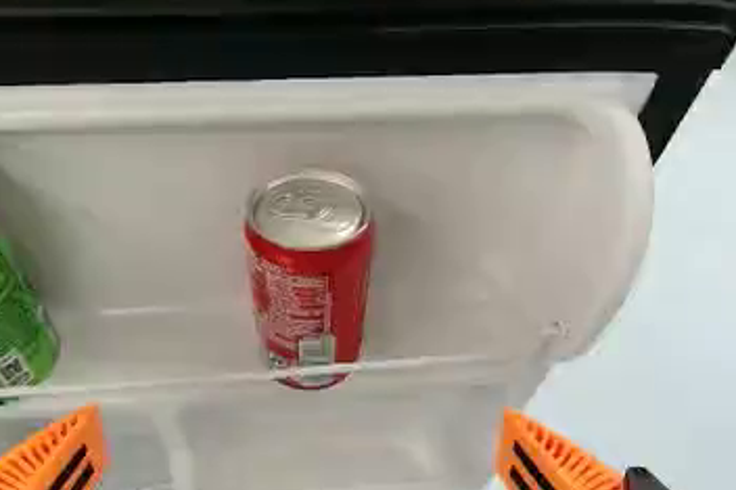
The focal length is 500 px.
how wide would u say the red can is
About 0.050 m

What's the range from the camera to the fridge at [502, 109]?
About 0.208 m

what length is the red can
About 0.090 m

I need the actual distance from the fridge at [502, 109] to the red can at [308, 220], not the on-screen one.
About 0.093 m

